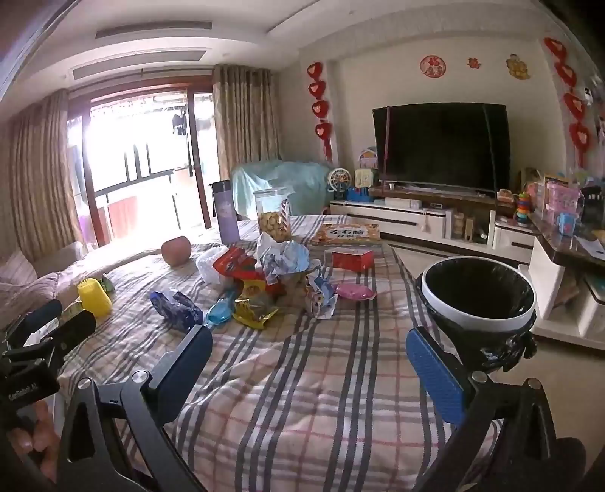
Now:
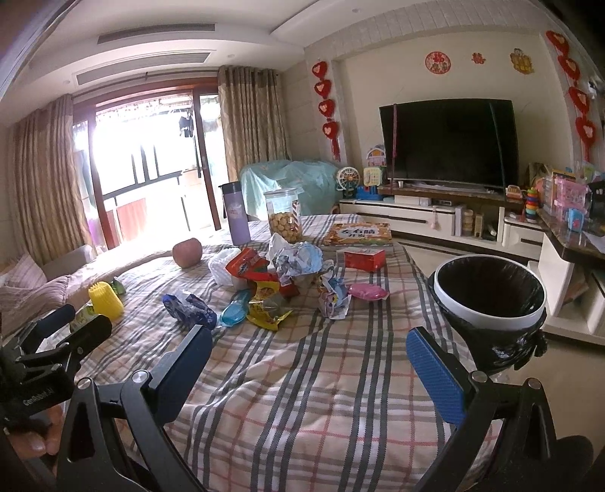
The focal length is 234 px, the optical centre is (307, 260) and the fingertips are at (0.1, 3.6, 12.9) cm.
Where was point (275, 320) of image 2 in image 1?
[261, 319]
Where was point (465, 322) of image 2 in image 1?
[453, 323]
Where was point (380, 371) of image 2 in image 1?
[366, 371]
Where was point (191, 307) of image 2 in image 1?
[177, 304]
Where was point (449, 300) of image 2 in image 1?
[437, 301]
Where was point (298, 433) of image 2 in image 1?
[282, 432]
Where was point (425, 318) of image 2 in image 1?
[412, 319]
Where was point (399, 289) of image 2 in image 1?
[387, 290]
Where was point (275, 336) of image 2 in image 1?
[261, 335]
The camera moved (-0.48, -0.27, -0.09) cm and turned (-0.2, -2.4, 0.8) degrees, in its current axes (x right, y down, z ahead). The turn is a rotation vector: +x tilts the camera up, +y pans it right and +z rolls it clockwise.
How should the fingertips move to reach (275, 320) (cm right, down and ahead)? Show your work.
Match in image 1: (261, 319)
Lens distortion: small
With the camera's turn undone = (261, 319) rotated by (0.2, 2.4, -0.8) degrees = (272, 318)
Disparity in x = 272 - 275 = -3 px, too small to triangulate
Estimated depth: about 31.2 cm
Right of the camera: about -4.4 cm
Down from the camera: about 8.3 cm
Offset = (right, down, depth) - fingertips = (-4.4, 8.3, 31.2) - (0.1, 3.6, 12.9) = (-4.5, 4.7, 18.3) cm
Would closing now pinch that exact spot? no
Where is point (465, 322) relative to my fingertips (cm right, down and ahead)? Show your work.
Match in image 1: (453, 323)
Lens distortion: too large to triangulate
Estimated depth: about 23.3 cm
Right of the camera: about 19.6 cm
Down from the camera: about 7.7 cm
Offset = (right, down, depth) - fingertips = (19.6, 7.7, 23.3) - (0.1, 3.6, 12.9) = (19.5, 4.1, 10.4) cm
Would closing now pinch that exact spot? no
